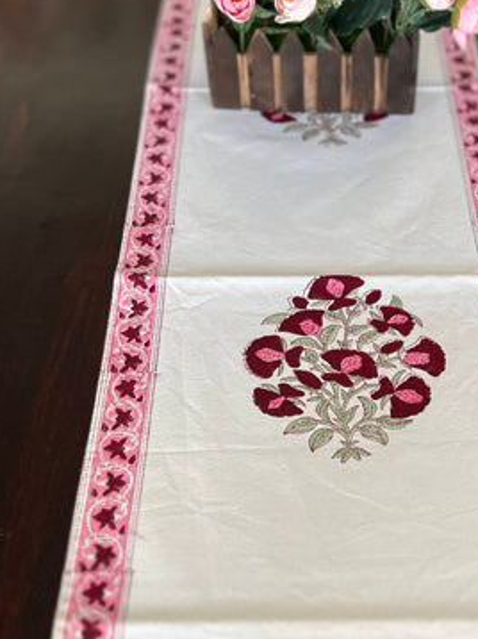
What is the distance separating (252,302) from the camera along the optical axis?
3.89 ft

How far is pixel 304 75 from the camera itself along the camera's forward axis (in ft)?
4.60

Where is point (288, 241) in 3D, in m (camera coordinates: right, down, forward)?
(0.06, -0.09, 1.26)

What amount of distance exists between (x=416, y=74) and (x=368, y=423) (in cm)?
56

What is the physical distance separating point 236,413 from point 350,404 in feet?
0.37

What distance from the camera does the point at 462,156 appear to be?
138cm

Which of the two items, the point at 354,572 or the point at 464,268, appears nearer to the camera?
the point at 354,572

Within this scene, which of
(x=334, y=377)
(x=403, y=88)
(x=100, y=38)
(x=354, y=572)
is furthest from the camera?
(x=100, y=38)

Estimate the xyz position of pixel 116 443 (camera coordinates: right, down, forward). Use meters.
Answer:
(-0.12, 0.12, 1.04)

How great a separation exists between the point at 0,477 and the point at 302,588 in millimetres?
316

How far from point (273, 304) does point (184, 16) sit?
2.26ft

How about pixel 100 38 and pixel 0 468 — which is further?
pixel 100 38

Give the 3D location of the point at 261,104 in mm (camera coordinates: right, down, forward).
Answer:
(31, -279, 1440)

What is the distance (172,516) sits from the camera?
97 centimetres

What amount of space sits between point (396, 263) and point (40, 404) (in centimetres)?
43

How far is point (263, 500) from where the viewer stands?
979 millimetres

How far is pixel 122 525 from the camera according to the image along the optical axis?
97 centimetres

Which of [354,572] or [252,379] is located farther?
[252,379]

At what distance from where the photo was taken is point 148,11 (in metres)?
1.71

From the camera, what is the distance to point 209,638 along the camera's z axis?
0.88 meters

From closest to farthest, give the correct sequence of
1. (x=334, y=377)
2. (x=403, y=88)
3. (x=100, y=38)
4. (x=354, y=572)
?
(x=354, y=572), (x=334, y=377), (x=403, y=88), (x=100, y=38)

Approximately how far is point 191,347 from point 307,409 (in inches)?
6.2

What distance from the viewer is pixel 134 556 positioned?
94 centimetres
